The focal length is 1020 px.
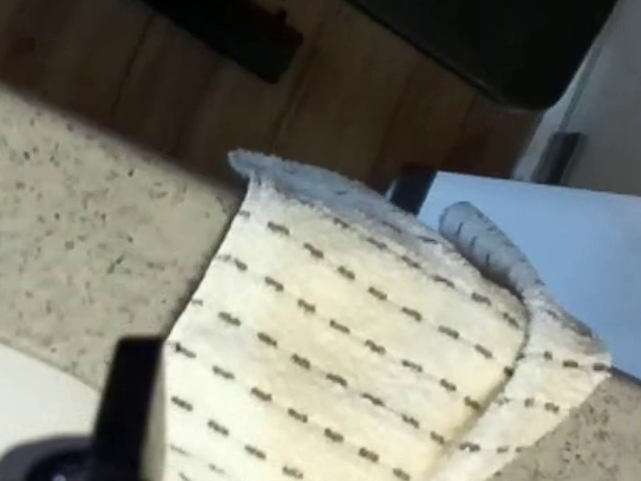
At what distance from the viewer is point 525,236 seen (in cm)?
99.3

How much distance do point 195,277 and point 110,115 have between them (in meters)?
0.872

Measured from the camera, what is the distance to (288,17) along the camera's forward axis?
1.318 meters

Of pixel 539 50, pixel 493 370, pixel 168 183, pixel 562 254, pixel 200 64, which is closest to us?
pixel 168 183

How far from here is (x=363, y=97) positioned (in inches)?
54.08

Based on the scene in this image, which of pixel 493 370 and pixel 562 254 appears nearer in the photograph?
pixel 493 370

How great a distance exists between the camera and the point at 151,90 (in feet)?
4.201

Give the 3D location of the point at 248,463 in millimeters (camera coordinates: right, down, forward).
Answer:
(-32, 97, 439)

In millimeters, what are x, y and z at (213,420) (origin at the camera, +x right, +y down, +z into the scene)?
(-46, 78, 433)

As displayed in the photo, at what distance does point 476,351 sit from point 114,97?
0.899 meters

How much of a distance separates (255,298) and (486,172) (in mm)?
1053

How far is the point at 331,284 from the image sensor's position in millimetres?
443

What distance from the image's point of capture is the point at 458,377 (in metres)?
0.459

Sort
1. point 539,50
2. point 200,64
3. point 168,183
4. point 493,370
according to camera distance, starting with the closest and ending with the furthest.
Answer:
point 168,183
point 493,370
point 539,50
point 200,64

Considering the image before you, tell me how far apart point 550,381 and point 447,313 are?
0.194ft

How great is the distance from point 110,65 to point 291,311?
0.897 m

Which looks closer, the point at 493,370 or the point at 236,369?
the point at 236,369

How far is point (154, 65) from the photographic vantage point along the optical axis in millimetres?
1278

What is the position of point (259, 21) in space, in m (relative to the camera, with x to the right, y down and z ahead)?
(-0.079, -0.278, 1.293)

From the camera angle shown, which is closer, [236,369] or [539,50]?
[236,369]

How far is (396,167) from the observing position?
1403 mm

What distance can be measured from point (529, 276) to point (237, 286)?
0.532 ft

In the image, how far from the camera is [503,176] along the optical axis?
4.772 ft
